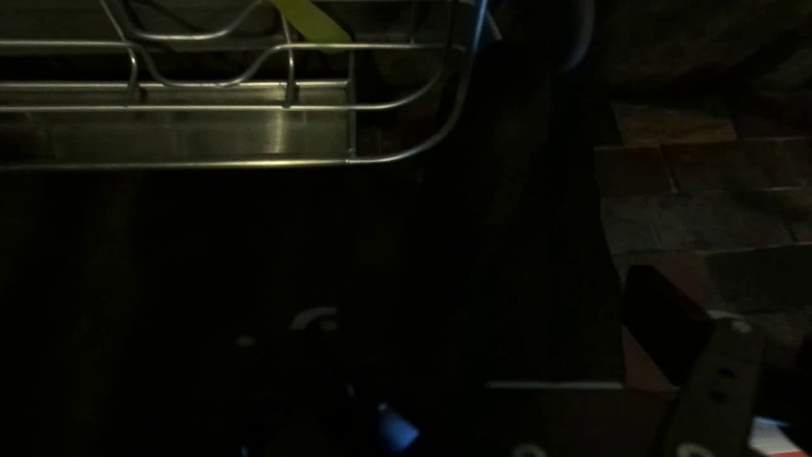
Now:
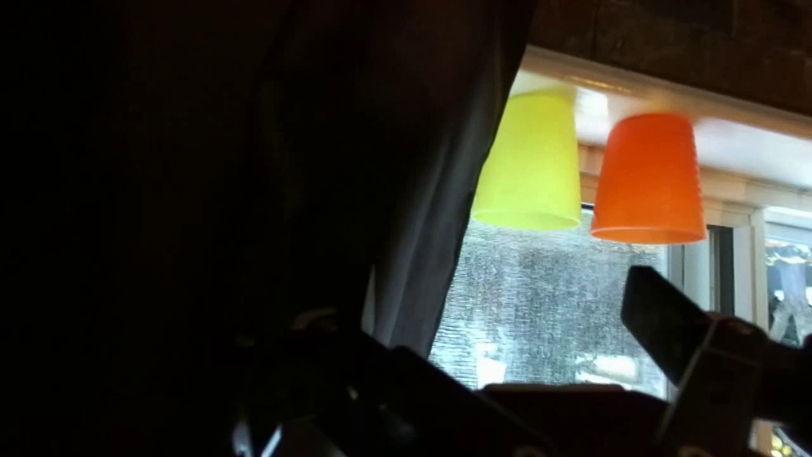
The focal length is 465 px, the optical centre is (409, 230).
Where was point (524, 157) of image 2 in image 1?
out of view
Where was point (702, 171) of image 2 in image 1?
out of view
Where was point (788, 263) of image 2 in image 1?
out of view
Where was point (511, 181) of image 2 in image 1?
out of view
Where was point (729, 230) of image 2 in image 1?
out of view
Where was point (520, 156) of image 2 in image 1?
out of view
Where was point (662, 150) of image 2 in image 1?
out of view
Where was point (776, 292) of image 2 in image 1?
out of view
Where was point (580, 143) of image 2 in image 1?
out of view
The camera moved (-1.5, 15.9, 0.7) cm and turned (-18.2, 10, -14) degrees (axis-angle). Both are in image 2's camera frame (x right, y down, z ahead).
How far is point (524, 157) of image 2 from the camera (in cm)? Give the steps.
Same point in image 1: out of view, so can't triangulate
Depth by eye ≈ 31.4 cm
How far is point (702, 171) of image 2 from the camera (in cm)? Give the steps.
Same point in image 1: out of view, so can't triangulate
Depth by eye ≈ 43.2 cm
